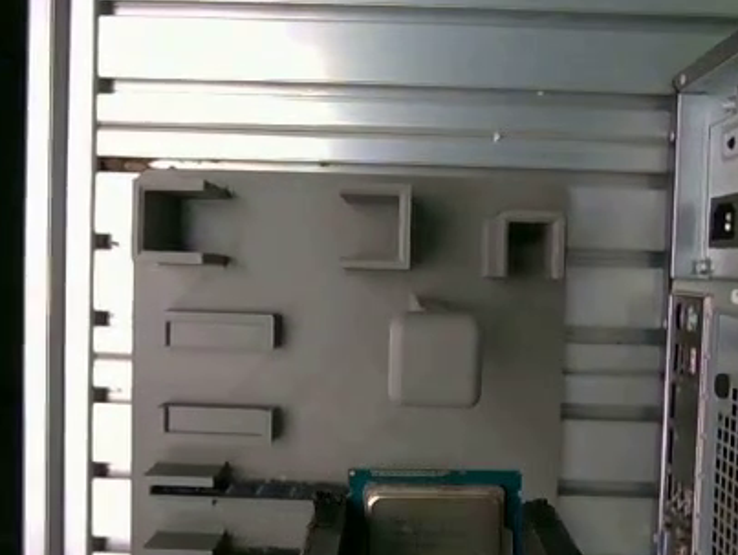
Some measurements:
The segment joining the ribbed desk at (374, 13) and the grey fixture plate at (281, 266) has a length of 5 in.
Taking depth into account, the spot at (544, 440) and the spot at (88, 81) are 12 in apart.
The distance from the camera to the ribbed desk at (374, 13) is 15 in.
